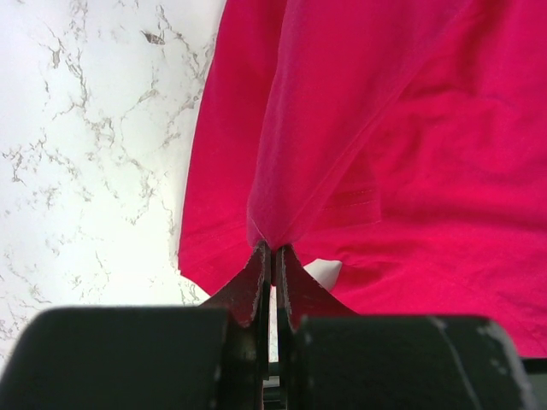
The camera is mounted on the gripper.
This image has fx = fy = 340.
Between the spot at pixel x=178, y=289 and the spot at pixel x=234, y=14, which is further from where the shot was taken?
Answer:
spot at pixel x=178, y=289
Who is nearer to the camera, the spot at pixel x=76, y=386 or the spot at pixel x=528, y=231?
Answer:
spot at pixel x=76, y=386
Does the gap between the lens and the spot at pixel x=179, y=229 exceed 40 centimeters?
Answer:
no
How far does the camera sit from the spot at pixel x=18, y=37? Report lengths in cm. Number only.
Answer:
22.7
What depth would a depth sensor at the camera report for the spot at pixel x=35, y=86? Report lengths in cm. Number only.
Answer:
23.7
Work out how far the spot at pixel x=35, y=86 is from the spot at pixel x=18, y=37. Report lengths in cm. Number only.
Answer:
3.2
